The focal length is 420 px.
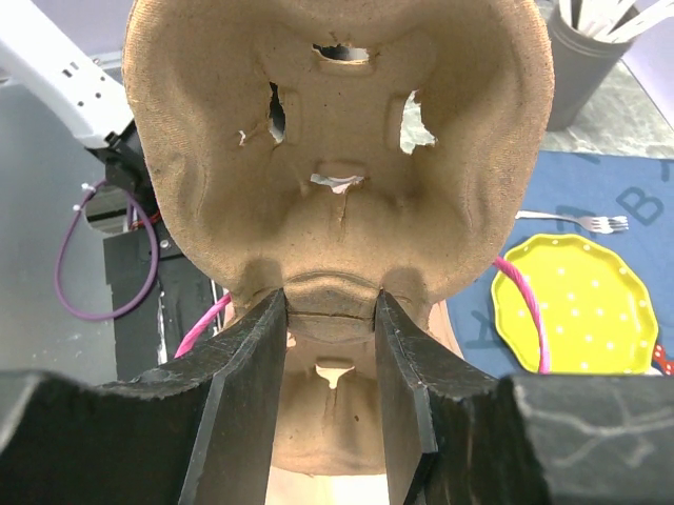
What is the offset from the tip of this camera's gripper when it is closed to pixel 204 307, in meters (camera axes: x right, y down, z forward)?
(-0.166, 0.052, 0.356)

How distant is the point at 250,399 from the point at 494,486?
6.3cm

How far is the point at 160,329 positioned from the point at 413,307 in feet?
1.413

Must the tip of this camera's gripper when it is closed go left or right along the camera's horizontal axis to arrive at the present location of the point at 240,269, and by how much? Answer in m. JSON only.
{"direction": "left", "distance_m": 0.029}

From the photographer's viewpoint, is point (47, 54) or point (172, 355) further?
point (172, 355)

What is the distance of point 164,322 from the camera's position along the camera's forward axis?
495 mm

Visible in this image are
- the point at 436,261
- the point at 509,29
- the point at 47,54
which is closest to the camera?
the point at 509,29

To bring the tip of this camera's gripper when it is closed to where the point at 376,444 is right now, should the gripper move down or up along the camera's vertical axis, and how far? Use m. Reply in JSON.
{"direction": "down", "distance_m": 0.074}

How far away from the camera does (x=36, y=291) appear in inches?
19.94

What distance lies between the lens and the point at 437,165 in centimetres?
12.8

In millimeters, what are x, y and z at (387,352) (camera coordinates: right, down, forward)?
(10, 25, 101)

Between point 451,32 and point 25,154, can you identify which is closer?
point 451,32

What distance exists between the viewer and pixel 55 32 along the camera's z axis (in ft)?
1.199

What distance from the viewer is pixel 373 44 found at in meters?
0.110

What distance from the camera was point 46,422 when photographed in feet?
0.115

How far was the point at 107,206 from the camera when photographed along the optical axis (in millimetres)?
551

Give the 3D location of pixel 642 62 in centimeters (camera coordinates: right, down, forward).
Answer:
(49.5, -31.2, 67.9)

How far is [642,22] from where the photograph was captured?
19.37 inches

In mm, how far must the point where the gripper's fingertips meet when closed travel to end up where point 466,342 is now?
384

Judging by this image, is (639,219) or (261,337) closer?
(261,337)

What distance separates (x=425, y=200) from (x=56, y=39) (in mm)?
402

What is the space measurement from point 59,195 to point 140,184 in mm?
158

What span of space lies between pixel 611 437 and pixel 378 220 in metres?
0.121

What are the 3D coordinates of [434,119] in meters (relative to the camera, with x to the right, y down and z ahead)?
(0.028, -0.041, 0.128)

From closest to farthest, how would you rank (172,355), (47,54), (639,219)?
(47,54)
(172,355)
(639,219)

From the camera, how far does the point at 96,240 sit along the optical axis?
1.758 ft
